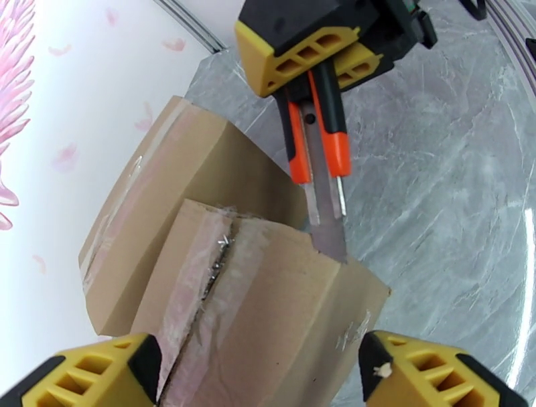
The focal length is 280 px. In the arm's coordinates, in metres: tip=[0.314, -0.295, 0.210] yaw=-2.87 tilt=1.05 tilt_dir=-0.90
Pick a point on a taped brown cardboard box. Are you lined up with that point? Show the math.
Taped brown cardboard box: pixel (268, 314)
Spot straight below the gripper: (316, 342)
Error right in the picture ≈ -0.024 m
Error up in the picture ≈ 0.015 m
Picture right, in the arm's axes = (cos(yaw), sin(yaw)) = (cos(-2.87), sin(-2.87)) = (-0.963, -0.268)
Picture up, in the arm's axes = (-sin(yaw), cos(yaw)) = (0.268, -0.963)
Move = error right * picture right + error up * picture up = -0.024 * (-0.963, -0.268) + 0.015 * (0.268, -0.963) = (0.027, -0.008) m
New position = tip + move = (0.314, -0.295) + (0.027, -0.008) = (0.341, -0.303) m
Length of the move = sqrt(0.027^2 + (-0.008)^2) = 0.028 m
Lined up (within 0.02 m)? 0.028 >= 0.02, so no
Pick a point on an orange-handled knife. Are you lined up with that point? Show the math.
Orange-handled knife: pixel (315, 144)
Spot straight below the gripper: (316, 342)
Error right in the picture ≈ 0.018 m
Error up in the picture ≈ 0.088 m
Picture right, in the arm's axes = (cos(yaw), sin(yaw)) = (cos(-2.87), sin(-2.87)) = (-0.963, -0.268)
Picture up, in the arm's axes = (-sin(yaw), cos(yaw)) = (0.268, -0.963)
Move = error right * picture right + error up * picture up = 0.018 * (-0.963, -0.268) + 0.088 * (0.268, -0.963) = (0.006, -0.090) m
New position = tip + move = (0.314, -0.295) + (0.006, -0.090) = (0.320, -0.385) m
Length of the move = sqrt(0.006^2 + (-0.090)^2) = 0.090 m
Lined up (within 0.02 m)? 0.090 >= 0.02, so no
